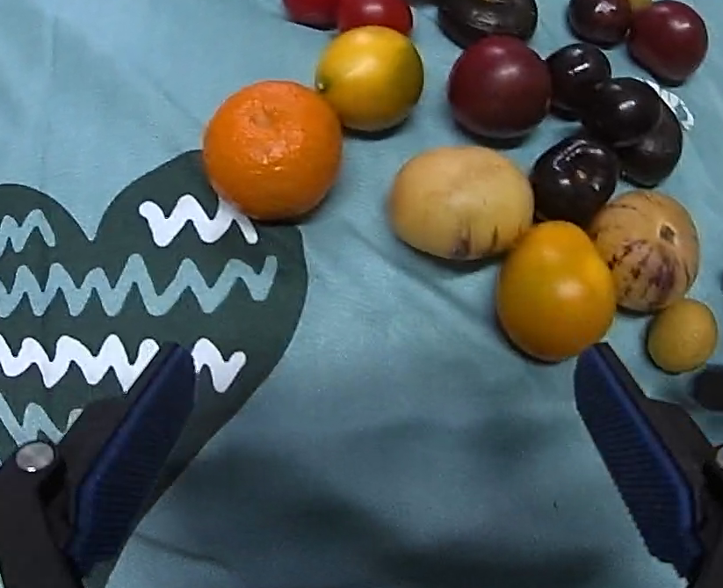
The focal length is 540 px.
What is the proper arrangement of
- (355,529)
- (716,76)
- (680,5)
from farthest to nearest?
(716,76) > (680,5) > (355,529)

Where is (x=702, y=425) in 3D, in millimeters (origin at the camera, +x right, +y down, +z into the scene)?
(120, 53, 162)

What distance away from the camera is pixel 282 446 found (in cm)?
15.7

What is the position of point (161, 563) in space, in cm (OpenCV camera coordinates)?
(-6.1, 8.5, 14.4)

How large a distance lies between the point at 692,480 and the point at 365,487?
0.101 metres

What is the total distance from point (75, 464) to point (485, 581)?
121 millimetres

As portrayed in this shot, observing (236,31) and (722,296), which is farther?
(236,31)

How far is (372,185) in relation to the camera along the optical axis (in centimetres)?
18.8

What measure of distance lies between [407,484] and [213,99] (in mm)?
155

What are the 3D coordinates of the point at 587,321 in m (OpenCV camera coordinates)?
(0.065, 0.009, 0.147)

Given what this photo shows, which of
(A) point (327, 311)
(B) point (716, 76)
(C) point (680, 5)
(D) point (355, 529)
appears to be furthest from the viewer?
(B) point (716, 76)

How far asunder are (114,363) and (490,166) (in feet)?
0.440

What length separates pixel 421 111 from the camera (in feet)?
0.658

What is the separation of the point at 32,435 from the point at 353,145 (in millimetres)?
155

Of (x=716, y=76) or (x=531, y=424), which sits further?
(x=716, y=76)

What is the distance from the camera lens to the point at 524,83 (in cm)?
17.3

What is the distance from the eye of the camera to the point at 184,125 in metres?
0.191

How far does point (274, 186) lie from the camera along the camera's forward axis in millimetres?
159

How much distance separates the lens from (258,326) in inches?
6.68

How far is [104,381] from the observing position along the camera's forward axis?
0.527 feet

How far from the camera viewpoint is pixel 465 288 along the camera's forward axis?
177 mm

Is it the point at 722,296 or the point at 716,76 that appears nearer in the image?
the point at 722,296

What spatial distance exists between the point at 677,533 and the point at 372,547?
0.328 feet
